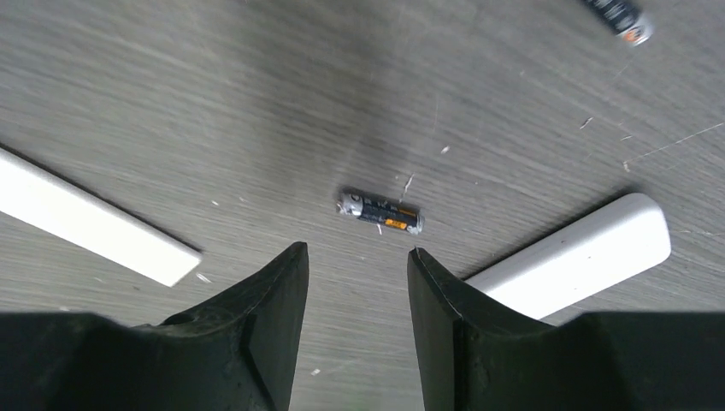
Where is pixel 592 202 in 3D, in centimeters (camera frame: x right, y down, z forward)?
(12.0, -0.2, 19.4)

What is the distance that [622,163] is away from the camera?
0.587 feet

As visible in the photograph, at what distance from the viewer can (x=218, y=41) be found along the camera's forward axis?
0.12 m

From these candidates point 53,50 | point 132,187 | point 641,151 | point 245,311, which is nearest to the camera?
point 245,311

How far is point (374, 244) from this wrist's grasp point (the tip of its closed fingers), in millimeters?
45

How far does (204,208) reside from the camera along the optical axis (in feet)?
0.54

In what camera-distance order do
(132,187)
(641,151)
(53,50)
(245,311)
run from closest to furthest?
(245,311)
(53,50)
(132,187)
(641,151)

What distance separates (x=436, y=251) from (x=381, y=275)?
0.03m

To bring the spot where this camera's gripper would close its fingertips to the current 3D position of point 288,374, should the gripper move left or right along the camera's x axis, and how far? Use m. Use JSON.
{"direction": "left", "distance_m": 0.019}

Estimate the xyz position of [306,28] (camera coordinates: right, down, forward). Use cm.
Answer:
(-2.0, -6.0, 12.3)

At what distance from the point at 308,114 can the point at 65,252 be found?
134 mm

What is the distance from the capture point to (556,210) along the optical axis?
0.19 m

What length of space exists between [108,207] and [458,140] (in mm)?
153

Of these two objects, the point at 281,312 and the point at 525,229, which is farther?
the point at 525,229

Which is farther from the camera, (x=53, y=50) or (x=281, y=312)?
(x=53, y=50)

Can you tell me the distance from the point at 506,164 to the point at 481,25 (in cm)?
6.5

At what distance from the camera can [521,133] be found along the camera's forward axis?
160mm

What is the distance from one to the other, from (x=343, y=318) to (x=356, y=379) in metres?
0.09

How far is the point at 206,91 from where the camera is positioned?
0.13 metres

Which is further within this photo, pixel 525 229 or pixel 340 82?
pixel 525 229

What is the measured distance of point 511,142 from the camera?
6.42 inches

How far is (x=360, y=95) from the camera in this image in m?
0.14

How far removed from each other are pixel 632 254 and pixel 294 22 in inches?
7.97

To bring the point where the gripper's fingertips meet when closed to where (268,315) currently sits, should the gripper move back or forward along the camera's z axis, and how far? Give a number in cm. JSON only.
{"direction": "back", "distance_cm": 6.8}

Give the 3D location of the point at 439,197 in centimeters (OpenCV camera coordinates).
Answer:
(3.6, -0.5, 17.8)

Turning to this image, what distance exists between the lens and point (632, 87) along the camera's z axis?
0.15 metres

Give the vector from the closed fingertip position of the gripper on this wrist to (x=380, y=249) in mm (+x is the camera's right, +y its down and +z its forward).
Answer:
(12, 6, 47)
